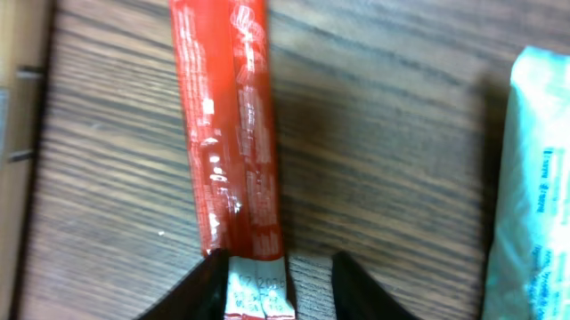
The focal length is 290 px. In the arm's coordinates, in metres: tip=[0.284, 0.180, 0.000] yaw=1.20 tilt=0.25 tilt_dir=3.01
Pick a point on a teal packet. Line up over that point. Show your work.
Teal packet: pixel (527, 285)
Going straight down, the gripper lands at: (283, 255)
Offset right in the picture ≈ 0.069 m
Offset up in the picture ≈ 0.003 m
Picture right, in the arm's axes = (cos(yaw), sin(yaw)) = (cos(1.20), sin(1.20)) = (0.362, 0.932)
Picture up, in the arm's axes = (-sin(yaw), cos(yaw)) = (-0.932, 0.362)
Move = offset right · picture right + offset up · picture up = 0.069 · (0.362, 0.932) + 0.003 · (-0.932, 0.362) = (0.022, 0.065) m
Goal = tip + move = (0.284, 0.180) + (0.022, 0.065) = (0.306, 0.245) m
Distance to move = √(0.022² + 0.065²) = 0.069 m
Lined up to begin with (within 0.02 m)? 0.069 ≥ 0.02, so no
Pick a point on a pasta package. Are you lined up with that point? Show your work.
Pasta package: pixel (218, 27)
Going straight down, the gripper lands at: (283, 255)
Offset right in the picture ≈ -0.020 m
Offset up in the picture ≈ 0.075 m
Picture right, in the arm's axes = (cos(yaw), sin(yaw)) = (cos(1.20), sin(1.20)) = (0.362, 0.932)
Picture up, in the arm's axes = (-sin(yaw), cos(yaw)) = (-0.932, 0.362)
Move = offset right · picture right + offset up · picture up = -0.020 · (0.362, 0.932) + 0.075 · (-0.932, 0.362) = (-0.077, 0.009) m
Goal = tip + move = (0.284, 0.180) + (-0.077, 0.009) = (0.207, 0.189) m
Distance to move = √((-0.077)² + 0.009²) = 0.078 m
Lined up (within 0.02 m)? 0.078 ≥ 0.02, so no
